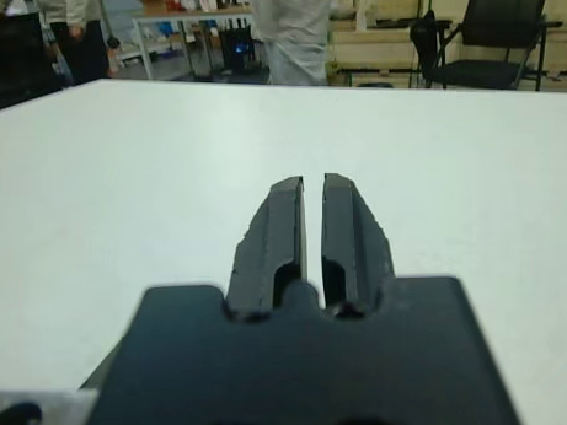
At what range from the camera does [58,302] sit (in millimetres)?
239

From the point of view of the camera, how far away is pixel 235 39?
4.132 meters

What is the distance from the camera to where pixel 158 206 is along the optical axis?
327 mm

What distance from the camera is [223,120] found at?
0.515 metres

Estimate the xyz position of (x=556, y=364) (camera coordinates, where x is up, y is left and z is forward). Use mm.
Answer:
(-71, -127, 162)

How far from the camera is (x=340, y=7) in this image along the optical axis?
2.669 m

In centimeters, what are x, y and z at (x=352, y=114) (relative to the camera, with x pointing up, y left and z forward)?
(13.4, -9.4, 48.8)

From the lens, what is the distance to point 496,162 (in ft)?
1.093

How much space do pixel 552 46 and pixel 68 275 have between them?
108.92 inches

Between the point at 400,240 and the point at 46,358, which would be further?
the point at 400,240

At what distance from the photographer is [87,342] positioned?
0.209 meters

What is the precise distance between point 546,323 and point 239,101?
521 mm

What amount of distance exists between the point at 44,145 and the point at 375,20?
103.17 inches

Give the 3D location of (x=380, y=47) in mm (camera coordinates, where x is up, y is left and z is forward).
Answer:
(1207, -707, 2577)

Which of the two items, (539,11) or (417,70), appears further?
(417,70)

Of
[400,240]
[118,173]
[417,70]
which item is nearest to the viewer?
[400,240]

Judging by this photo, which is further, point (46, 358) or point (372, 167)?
point (372, 167)

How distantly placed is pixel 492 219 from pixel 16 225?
0.388 meters

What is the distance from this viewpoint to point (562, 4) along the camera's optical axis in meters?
1.966

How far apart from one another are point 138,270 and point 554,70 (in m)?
2.754

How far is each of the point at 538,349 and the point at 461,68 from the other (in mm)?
2223

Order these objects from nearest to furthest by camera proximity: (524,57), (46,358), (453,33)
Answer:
(46,358)
(524,57)
(453,33)

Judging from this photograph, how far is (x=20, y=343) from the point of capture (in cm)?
21.4
